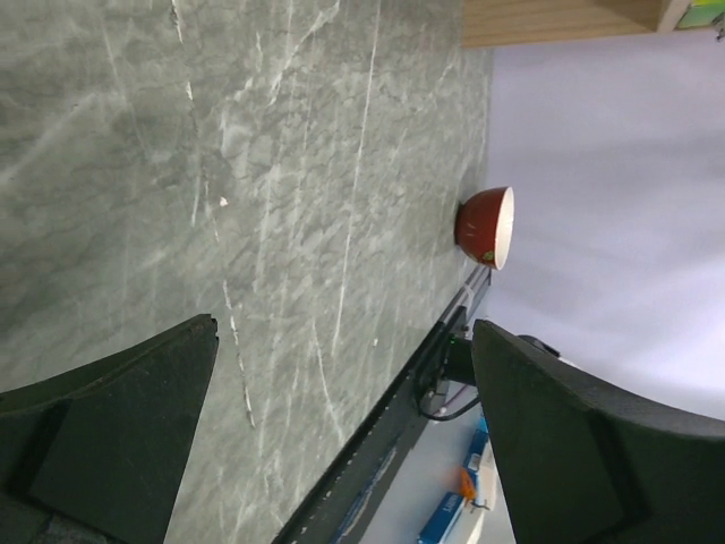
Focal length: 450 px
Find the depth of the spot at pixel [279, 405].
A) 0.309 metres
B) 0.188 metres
A
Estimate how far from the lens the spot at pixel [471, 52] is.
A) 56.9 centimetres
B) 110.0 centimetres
A
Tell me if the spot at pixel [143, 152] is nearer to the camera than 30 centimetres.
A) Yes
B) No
A
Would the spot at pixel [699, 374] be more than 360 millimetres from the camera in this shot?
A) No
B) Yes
B
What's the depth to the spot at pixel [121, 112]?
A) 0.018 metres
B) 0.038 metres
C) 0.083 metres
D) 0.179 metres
D
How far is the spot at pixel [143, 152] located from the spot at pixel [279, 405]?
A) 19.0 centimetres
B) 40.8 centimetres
A
